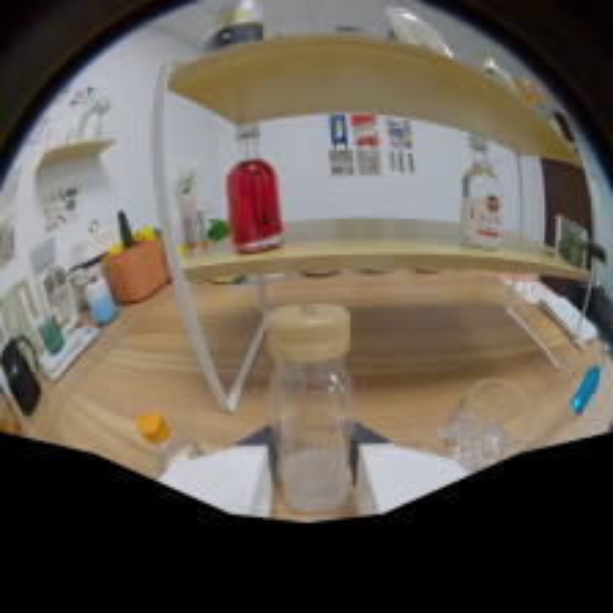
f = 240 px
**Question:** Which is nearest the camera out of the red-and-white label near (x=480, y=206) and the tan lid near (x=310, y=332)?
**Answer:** tan lid

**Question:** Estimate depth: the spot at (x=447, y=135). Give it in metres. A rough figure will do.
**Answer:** 1.38

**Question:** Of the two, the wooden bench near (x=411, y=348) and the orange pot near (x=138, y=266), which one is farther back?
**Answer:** orange pot

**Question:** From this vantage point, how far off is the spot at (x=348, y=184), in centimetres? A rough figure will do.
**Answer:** 173

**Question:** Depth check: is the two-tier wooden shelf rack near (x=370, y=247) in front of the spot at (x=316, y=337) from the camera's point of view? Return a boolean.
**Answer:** false

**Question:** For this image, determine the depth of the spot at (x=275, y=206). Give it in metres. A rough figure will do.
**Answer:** 0.16

